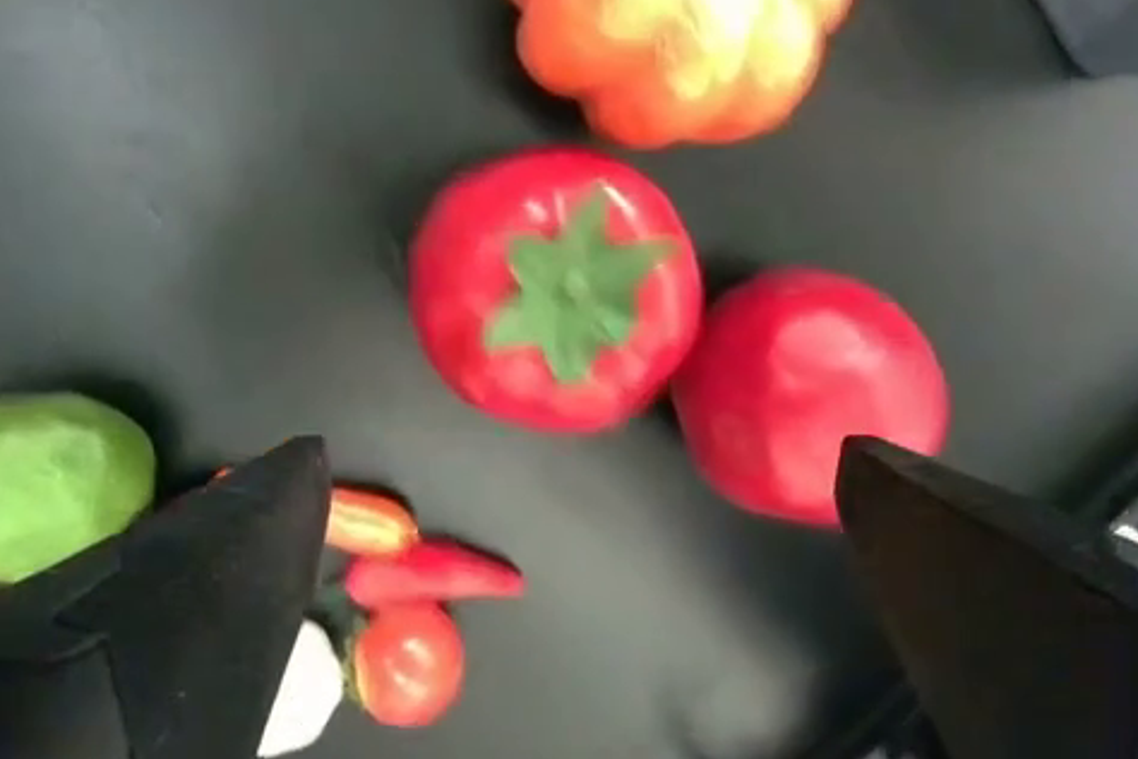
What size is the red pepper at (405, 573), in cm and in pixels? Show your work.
Actual span ≈ 5.0 cm
Opposite edges: (346, 577), (511, 566)
Apparent span = √((511 − 346)² + (577 − 566)²) = 165 px
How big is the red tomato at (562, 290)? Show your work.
Actual span ≈ 6.6 cm
Opposite edges: (411, 290), (699, 290)
Apparent span = 699 − 411 = 288 px
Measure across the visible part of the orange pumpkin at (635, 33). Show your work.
Actual span ≈ 6.8 cm
Opposite edges: (519, 33), (827, 33)
Apparent span = 827 − 519 = 308 px
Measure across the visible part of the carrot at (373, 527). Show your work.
Actual span ≈ 1.7 cm
Opposite edges: (370, 554), (377, 496)
Apparent span = √((377 − 370)² + (554 − 496)²) = 58 px
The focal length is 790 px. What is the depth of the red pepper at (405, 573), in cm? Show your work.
Distance = focal length × actual span ÷ apparent span = 790 × 5.0 ÷ 165 = 23.9 cm
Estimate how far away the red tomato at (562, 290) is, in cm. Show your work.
Distance = focal length × actual span ÷ apparent span = 790 × 6.6 ÷ 288 = 18.1 cm
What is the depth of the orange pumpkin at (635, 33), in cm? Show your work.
Distance = focal length × actual span ÷ apparent span = 790 × 6.8 ÷ 308 = 17.4 cm
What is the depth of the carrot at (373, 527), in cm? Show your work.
Distance = focal length × actual span ÷ apparent span = 790 × 1.7 ÷ 58 = 23.2 cm
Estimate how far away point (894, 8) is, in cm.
23.6
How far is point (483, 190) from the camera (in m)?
0.18
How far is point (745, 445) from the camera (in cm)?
20.3
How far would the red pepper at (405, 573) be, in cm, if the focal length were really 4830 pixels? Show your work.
Distance = focal length × actual span ÷ apparent span = 4830 × 5.0 ÷ 165 = 146.4 cm
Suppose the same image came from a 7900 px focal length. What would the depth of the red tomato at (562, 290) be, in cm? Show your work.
Distance = focal length × actual span ÷ apparent span = 7900 × 6.6 ÷ 288 = 181.0 cm
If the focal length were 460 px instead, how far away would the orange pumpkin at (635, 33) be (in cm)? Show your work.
Distance = focal length × actual span ÷ apparent span = 460 × 6.8 ÷ 308 = 10.2 cm
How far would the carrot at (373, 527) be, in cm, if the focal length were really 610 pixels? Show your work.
Distance = focal length × actual span ÷ apparent span = 610 × 1.7 ÷ 58 = 17.9 cm
